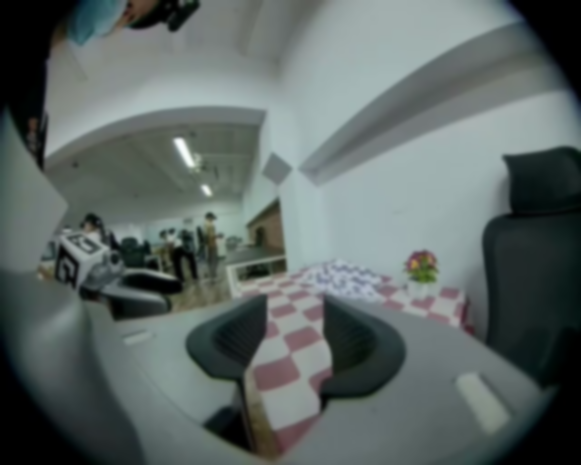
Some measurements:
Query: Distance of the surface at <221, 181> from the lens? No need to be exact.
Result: 15 ft
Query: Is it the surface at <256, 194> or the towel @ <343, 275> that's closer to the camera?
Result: the towel @ <343, 275>
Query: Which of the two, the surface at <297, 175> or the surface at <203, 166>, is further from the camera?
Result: the surface at <203, 166>
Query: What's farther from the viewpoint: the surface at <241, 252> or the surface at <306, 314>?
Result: the surface at <241, 252>
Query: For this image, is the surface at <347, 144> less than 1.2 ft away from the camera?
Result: nope
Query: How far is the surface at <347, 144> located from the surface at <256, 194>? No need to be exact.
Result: 8 ft
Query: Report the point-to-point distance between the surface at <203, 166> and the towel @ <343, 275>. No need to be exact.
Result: 13 ft
